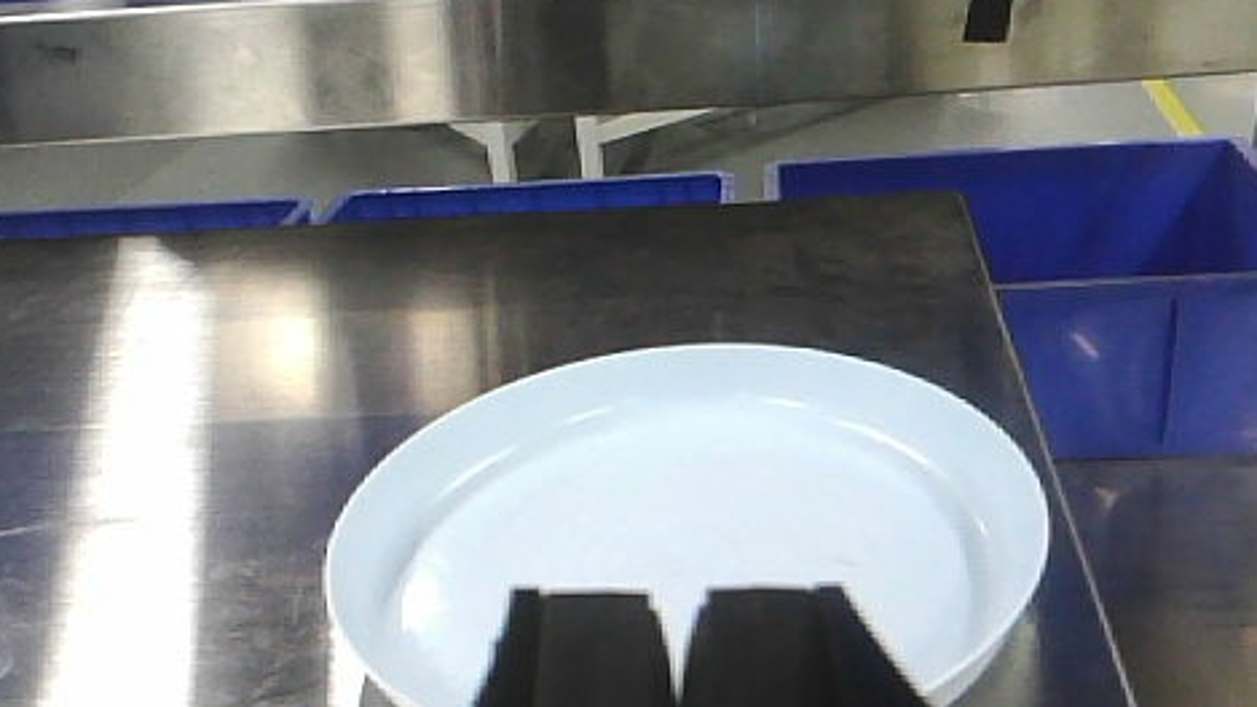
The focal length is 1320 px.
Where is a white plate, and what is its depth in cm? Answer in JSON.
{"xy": [684, 472], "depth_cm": 39.4}
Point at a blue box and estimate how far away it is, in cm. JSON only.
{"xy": [1210, 298], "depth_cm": 109.5}
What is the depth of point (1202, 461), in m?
1.16
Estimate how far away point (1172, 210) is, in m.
1.30
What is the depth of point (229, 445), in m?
0.44
